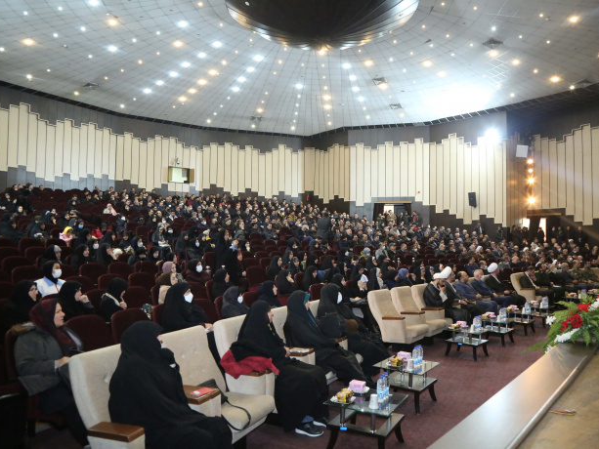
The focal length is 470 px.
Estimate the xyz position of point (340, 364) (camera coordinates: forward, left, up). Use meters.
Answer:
(4.69, -0.41, -1.40)

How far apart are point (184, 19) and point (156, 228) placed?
581 cm

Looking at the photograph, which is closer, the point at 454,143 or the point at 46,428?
the point at 46,428

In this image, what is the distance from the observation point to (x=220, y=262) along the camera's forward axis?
8.61m

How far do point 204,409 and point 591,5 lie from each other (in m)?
12.6

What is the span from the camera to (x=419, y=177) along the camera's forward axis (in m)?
22.4

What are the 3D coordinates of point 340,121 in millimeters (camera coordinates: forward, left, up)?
(22603, -1977, 4952)

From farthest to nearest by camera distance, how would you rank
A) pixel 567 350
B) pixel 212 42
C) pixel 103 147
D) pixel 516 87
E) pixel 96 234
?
pixel 103 147, pixel 516 87, pixel 212 42, pixel 96 234, pixel 567 350

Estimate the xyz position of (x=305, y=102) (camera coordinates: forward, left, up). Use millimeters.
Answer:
(19952, -253, 5150)

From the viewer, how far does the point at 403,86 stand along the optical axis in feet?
57.5

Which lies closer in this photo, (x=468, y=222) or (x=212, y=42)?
(x=212, y=42)

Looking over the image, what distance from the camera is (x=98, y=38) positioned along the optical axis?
13370 millimetres

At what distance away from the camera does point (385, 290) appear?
22.9 feet

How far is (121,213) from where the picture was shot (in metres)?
14.3

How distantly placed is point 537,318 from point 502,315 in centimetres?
299

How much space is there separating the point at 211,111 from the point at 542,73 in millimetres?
13091

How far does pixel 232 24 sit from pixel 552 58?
9630mm

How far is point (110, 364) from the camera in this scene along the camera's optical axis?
3.15 m

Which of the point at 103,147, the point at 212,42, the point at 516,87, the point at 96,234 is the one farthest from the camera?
the point at 103,147

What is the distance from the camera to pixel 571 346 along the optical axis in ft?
12.0

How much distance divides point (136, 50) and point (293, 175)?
12156 millimetres

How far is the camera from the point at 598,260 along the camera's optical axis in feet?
47.2

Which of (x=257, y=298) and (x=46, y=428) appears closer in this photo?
(x=46, y=428)
